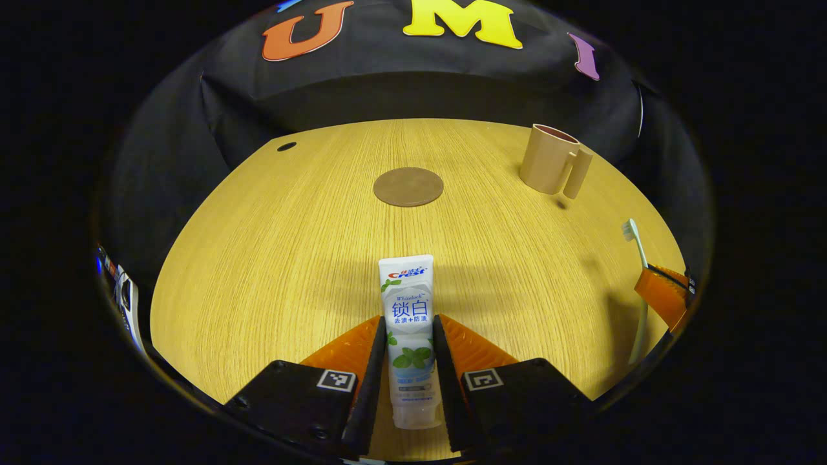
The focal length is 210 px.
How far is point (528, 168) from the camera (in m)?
0.25
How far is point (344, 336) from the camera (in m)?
0.11
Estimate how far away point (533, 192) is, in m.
0.26
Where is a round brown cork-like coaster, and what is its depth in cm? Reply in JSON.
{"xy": [409, 186], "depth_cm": 25.9}
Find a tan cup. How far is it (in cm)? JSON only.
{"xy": [555, 154], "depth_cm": 19.8}
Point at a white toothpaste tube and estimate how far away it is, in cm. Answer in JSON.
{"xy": [406, 272], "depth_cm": 12.7}
